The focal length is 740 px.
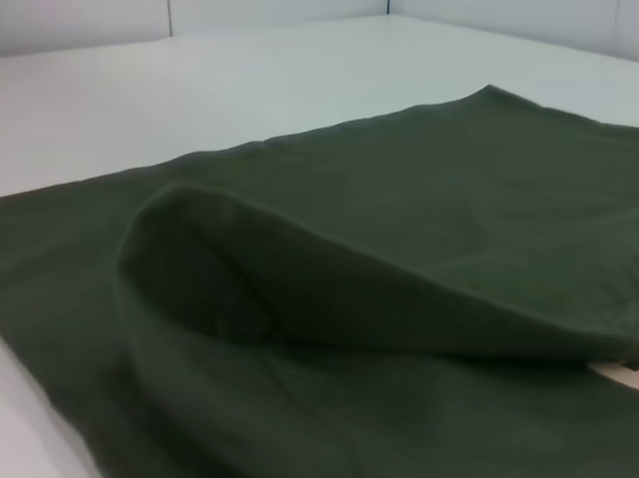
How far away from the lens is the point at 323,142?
58.7 centimetres

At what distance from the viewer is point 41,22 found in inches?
34.12

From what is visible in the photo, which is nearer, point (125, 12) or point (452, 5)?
point (125, 12)

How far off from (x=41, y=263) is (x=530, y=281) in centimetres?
25.4

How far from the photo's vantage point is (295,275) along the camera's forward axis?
30.0 centimetres

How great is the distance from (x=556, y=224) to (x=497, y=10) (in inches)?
27.45

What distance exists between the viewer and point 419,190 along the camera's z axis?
49.5cm

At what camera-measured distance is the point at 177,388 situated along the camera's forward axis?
0.276 metres

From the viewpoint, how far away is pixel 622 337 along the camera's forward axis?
12.25 inches

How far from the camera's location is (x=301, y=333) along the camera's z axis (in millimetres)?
314

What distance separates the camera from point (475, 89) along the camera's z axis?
2.495ft

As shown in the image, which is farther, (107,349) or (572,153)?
(572,153)

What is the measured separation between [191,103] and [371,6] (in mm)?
579

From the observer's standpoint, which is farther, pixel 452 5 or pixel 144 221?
pixel 452 5

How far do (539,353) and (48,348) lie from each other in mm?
208

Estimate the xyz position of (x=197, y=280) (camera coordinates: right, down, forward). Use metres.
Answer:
(-0.049, 0.017, 0.299)

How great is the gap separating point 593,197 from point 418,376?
246 millimetres

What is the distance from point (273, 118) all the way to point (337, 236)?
25.1 cm

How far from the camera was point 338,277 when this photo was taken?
30.0 centimetres

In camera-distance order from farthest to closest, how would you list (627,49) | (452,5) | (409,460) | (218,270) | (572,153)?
(452,5) → (627,49) → (572,153) → (218,270) → (409,460)

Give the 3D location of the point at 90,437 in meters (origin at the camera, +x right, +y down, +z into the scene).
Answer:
(-0.082, 0.072, 0.270)

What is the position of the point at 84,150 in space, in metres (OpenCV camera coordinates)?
(-0.176, -0.067, 0.564)

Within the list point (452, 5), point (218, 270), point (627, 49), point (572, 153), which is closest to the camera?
point (218, 270)
